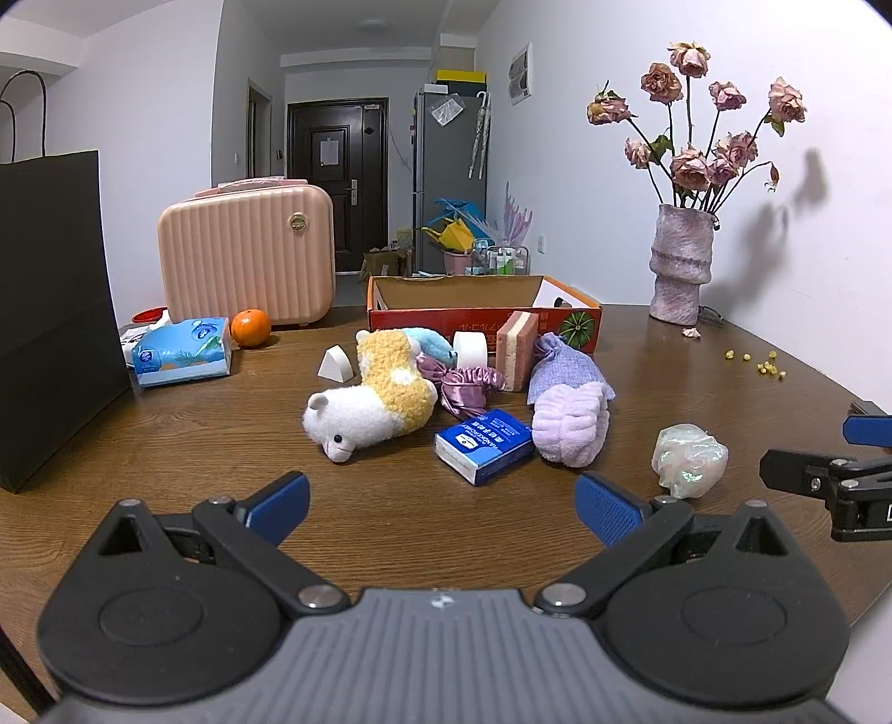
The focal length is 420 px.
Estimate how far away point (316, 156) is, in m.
4.20
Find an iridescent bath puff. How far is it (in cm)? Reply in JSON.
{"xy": [689, 460], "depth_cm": 27.5}
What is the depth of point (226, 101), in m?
2.25
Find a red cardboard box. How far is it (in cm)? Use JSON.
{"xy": [580, 323], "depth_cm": 56.5}
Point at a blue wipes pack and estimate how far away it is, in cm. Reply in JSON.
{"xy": [182, 351], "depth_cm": 45.4}
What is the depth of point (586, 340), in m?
0.58
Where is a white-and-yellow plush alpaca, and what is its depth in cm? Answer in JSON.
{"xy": [374, 401], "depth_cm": 35.2}
